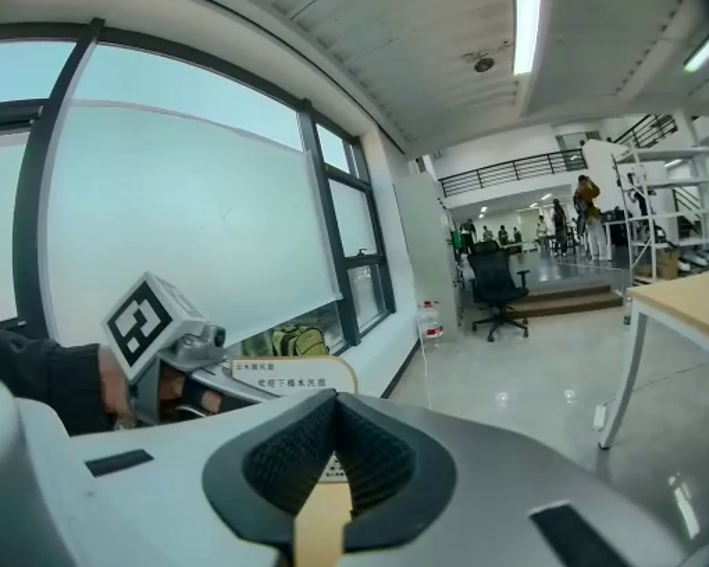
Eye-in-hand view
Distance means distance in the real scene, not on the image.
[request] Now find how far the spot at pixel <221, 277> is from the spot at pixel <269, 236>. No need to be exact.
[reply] 0.4 m
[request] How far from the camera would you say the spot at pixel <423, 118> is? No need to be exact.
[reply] 2.4 m
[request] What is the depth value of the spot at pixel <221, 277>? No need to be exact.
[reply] 0.9 m
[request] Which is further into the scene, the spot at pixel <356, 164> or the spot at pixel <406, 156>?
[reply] the spot at pixel <406, 156>
